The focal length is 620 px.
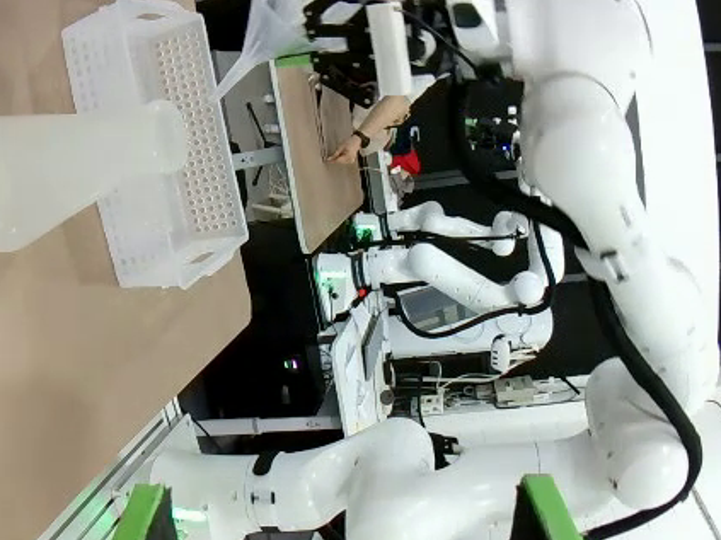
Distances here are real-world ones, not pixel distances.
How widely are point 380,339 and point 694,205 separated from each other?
290.3 centimetres

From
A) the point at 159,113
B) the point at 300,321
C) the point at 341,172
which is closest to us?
the point at 159,113

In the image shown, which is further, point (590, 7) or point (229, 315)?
point (229, 315)

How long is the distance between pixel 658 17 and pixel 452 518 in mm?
4354

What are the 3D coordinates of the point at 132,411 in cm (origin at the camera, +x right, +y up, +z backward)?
(-22.5, -13.7, -56.8)

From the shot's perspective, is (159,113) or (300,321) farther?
(300,321)

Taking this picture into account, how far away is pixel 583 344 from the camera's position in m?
4.582

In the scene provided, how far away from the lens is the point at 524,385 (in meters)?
4.652

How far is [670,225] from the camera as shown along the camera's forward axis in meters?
4.142

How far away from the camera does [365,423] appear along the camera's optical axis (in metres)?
2.126

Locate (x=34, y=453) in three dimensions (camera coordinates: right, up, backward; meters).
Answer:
(-0.253, -0.138, -0.417)

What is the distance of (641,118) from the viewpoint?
4.032 metres

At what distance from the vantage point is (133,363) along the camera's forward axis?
591 millimetres

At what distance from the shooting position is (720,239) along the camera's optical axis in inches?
166.11

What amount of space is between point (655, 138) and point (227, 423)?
359.7cm

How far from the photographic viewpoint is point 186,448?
0.882 metres

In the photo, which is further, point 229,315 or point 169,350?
point 229,315

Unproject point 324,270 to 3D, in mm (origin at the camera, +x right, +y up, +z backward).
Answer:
(-111, 1, -1920)

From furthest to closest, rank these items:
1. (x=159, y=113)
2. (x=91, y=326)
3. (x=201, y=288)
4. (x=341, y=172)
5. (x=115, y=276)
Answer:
(x=341, y=172) > (x=201, y=288) > (x=115, y=276) > (x=91, y=326) > (x=159, y=113)

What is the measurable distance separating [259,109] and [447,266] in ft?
7.437

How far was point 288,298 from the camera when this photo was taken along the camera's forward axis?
1930 millimetres

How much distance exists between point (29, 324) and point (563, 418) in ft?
14.492

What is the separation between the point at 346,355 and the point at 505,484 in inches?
51.46
